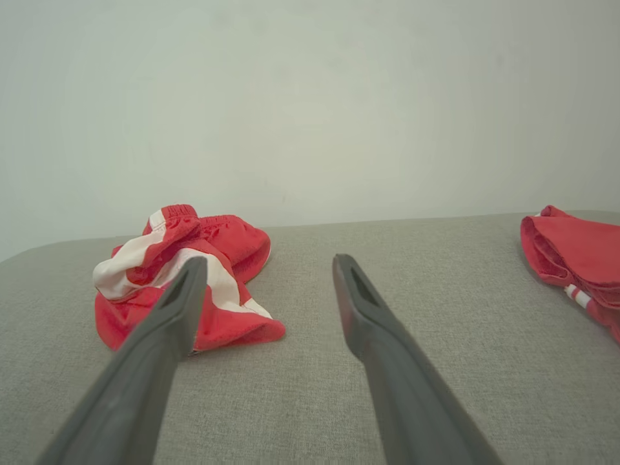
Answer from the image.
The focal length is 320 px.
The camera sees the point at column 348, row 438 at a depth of 7 in.
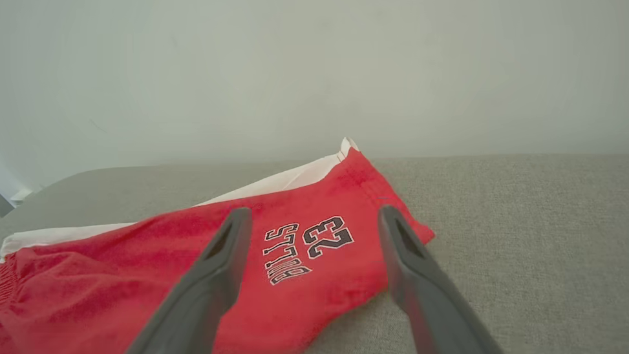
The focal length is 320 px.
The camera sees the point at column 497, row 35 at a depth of 13 in.
